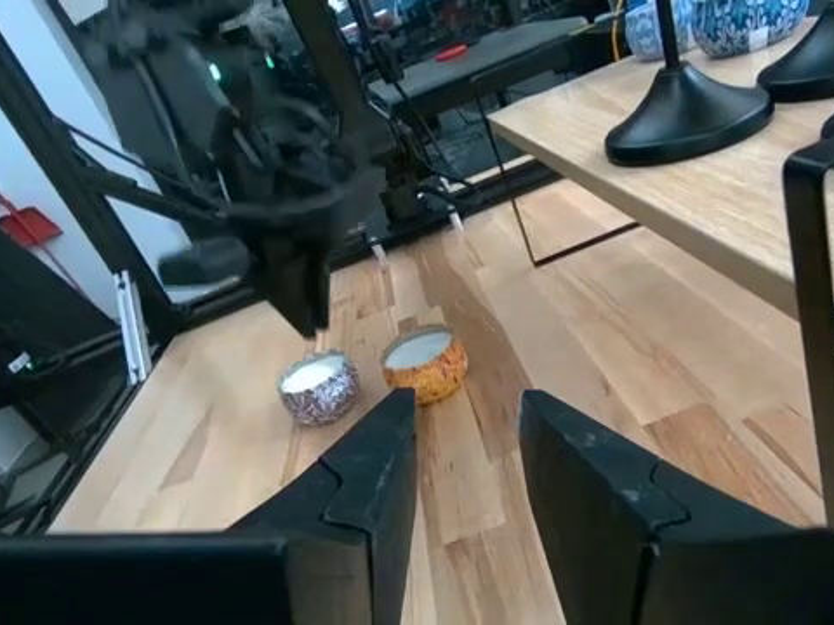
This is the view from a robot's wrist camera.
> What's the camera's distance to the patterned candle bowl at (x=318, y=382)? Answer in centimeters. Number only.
42.9
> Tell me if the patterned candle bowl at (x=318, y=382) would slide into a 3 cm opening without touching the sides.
No.
